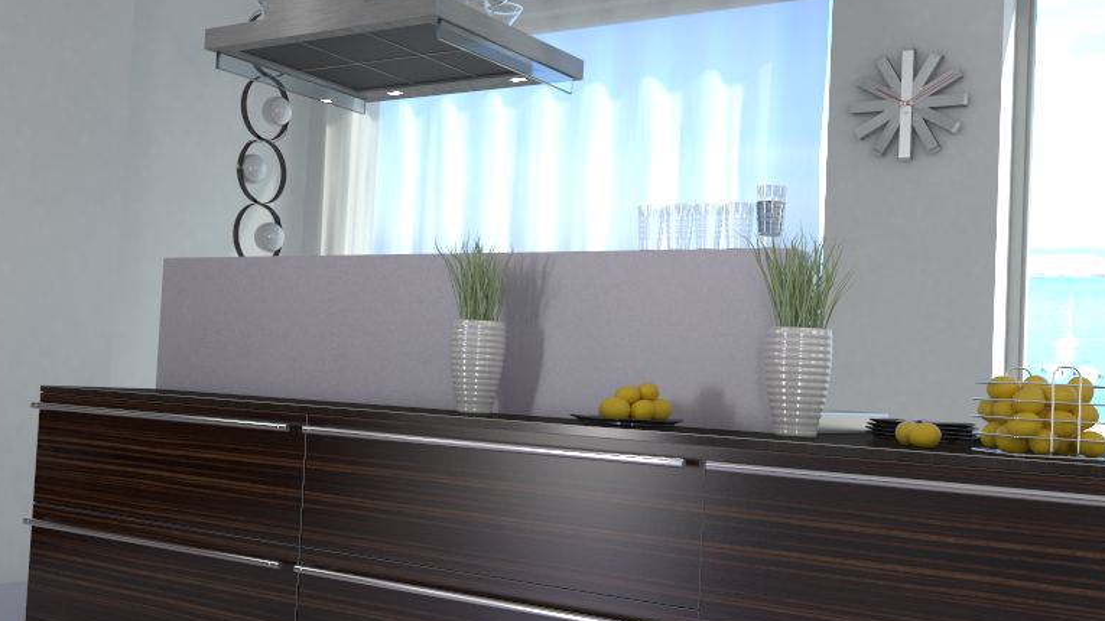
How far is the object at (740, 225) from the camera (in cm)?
321.5
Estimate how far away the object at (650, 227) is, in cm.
335.8
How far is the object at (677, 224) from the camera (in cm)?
331.0
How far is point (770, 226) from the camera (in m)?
3.13
